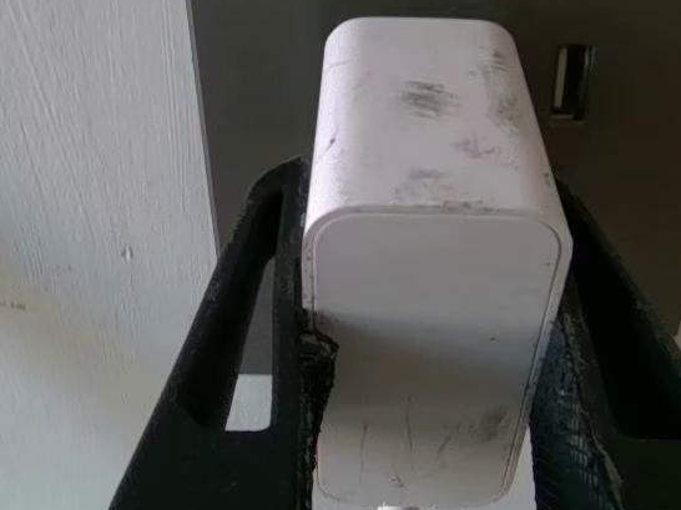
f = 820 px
i wonder if the adapter is wider than 6 cm no
Longest visible extent of the adapter? Give it in centimetres. 6.9 cm end to end.
From where this photo was taken, how far away is the wall socket? Give it in centimetres. Roughly 12.3 cm.
Estimate, in the real 3D scene, the distance from the wall socket to the adapter. Give it in centimetres. The distance is about 5.8 cm.
